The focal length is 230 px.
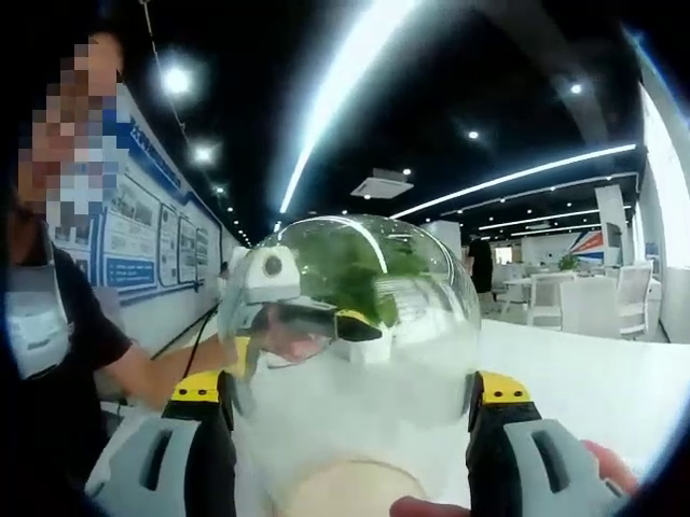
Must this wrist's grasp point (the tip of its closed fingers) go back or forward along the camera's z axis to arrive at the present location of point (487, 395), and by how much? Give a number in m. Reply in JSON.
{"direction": "back", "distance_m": 0.058}

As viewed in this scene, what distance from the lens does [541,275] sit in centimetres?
135.6

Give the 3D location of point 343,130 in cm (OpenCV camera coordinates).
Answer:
(-14.7, -173.7, 259.5)

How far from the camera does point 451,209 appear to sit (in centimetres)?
479.2

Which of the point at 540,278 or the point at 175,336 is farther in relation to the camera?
the point at 175,336

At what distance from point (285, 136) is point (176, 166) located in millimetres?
1705

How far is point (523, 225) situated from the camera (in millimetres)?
4520

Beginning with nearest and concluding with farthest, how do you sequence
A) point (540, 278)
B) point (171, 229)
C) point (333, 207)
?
point (540, 278) < point (171, 229) < point (333, 207)

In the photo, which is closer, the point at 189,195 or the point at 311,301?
the point at 311,301

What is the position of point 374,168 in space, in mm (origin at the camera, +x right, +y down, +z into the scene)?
(333, -1602, 3558)

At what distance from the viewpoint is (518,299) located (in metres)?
3.312

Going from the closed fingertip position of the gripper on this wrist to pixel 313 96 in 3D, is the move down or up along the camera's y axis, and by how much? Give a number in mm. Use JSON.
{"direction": "up", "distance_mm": 1856}

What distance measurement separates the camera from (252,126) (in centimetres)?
229.2

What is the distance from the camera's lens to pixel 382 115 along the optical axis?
228.5 cm

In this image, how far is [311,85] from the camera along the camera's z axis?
1.756 meters

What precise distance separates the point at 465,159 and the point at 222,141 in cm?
361.9

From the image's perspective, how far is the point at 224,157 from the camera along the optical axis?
9.335 feet

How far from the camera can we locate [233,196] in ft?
13.761

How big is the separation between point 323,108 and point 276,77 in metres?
0.636

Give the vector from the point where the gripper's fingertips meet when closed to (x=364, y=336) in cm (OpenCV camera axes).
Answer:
(-0.8, -2.9, -4.7)

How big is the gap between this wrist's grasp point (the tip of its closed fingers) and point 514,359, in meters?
0.562

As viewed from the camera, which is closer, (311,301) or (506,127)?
(311,301)

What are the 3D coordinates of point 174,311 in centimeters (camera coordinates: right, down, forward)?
(-251.2, 65.9, 239.0)

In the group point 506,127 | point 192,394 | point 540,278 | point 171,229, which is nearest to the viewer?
point 192,394

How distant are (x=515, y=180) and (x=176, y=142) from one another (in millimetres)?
5478

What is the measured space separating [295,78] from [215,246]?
4716 millimetres

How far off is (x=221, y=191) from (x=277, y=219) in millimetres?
1780
